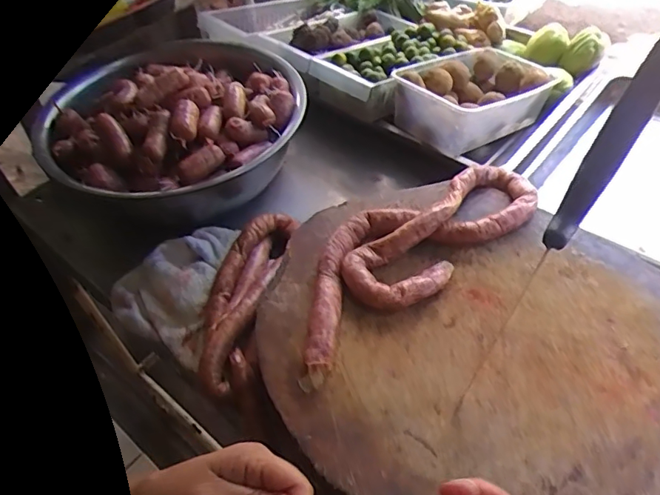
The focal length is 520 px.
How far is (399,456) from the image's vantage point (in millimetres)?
436

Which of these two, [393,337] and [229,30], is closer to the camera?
[393,337]

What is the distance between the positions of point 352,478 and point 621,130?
0.32 metres

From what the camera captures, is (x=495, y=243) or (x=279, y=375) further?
(x=495, y=243)

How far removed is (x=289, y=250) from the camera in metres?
0.59

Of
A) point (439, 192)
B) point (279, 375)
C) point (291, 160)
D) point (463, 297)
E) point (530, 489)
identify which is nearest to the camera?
point (530, 489)

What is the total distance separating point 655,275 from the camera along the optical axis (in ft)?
1.79

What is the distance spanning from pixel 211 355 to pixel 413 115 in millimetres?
459

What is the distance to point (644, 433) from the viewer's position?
43.6cm

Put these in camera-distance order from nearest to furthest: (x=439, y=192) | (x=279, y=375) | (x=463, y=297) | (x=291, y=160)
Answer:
1. (x=279, y=375)
2. (x=463, y=297)
3. (x=439, y=192)
4. (x=291, y=160)

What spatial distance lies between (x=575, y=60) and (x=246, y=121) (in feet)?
1.85

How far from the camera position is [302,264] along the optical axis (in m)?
0.58

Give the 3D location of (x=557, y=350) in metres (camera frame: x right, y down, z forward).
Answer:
(0.216, 0.097, 0.492)

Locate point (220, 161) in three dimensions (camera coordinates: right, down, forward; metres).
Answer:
(-0.144, -0.112, 0.679)

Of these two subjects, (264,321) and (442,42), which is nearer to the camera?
(264,321)

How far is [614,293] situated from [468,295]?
0.15 m

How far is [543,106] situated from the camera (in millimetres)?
844

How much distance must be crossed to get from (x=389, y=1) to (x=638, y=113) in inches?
33.41

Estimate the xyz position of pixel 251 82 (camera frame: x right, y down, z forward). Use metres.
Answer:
(-0.122, -0.256, 0.808)

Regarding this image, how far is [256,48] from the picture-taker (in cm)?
85.9

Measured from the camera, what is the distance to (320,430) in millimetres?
450

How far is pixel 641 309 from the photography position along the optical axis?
517 mm

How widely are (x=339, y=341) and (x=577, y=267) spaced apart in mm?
264
